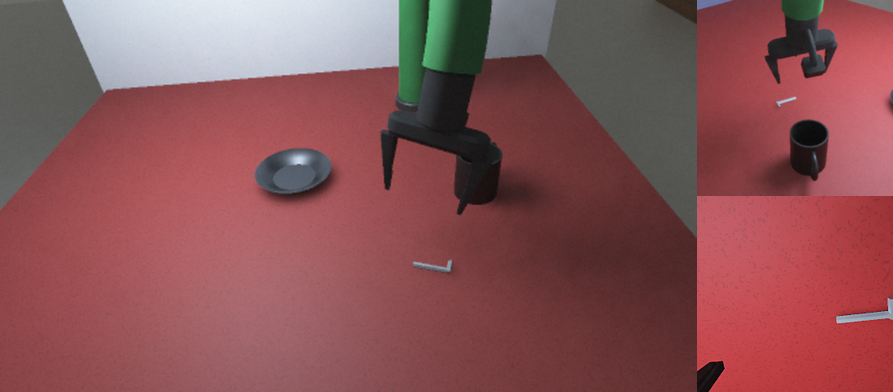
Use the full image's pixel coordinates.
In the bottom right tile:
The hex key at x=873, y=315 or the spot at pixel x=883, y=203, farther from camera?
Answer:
That's the hex key at x=873, y=315.
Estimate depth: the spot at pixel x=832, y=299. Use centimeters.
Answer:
Somewhere near 19.4 centimeters.
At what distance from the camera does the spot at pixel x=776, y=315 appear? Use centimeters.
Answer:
Approximately 21.6 centimeters.
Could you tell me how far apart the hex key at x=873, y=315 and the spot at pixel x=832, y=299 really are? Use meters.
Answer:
Straight line: 0.040 meters.
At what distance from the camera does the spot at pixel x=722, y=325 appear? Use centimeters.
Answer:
Estimated at 23.7 centimeters.
